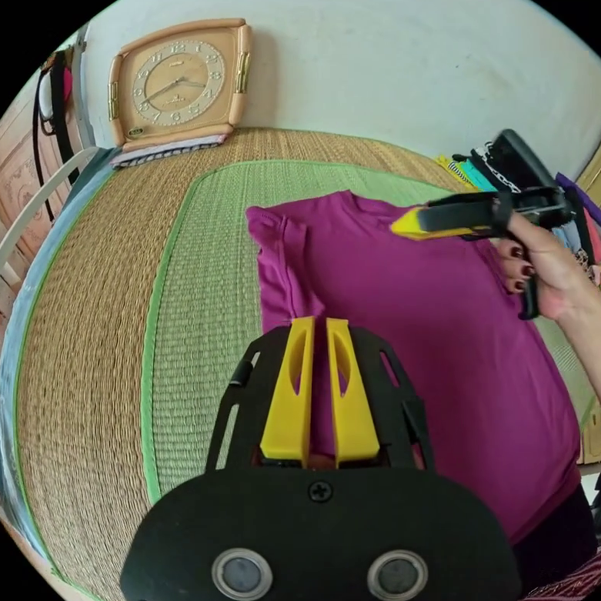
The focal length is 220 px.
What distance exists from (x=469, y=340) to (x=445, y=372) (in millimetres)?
79

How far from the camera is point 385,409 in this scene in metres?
0.068

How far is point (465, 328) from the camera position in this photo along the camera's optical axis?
10.48 inches

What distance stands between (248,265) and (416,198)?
43.6cm

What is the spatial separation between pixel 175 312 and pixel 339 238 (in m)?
0.248

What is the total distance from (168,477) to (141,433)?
0.168 ft

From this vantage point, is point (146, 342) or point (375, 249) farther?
point (375, 249)

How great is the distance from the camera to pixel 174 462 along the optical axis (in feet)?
0.490

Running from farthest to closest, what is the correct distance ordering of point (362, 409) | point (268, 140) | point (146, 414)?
1. point (268, 140)
2. point (146, 414)
3. point (362, 409)

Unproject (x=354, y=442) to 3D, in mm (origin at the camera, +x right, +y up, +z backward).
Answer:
(17, -45, -58)

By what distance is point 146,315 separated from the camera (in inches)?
9.15

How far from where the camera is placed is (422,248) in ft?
1.120

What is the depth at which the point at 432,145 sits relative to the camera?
0.647m

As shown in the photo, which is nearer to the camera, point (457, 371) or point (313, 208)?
point (457, 371)

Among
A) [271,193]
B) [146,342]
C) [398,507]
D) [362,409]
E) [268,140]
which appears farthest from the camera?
[268,140]

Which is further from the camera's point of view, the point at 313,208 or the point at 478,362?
the point at 313,208

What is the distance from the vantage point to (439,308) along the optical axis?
0.914ft

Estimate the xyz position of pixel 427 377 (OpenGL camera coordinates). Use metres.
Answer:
(0.154, -0.091, -0.223)

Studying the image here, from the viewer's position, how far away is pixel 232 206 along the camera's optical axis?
13.91 inches

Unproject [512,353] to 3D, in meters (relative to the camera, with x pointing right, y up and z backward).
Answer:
(0.366, -0.080, -0.251)

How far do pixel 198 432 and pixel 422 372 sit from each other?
256 millimetres

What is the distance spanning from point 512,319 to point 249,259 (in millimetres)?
479

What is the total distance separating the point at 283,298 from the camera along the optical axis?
25.9 cm
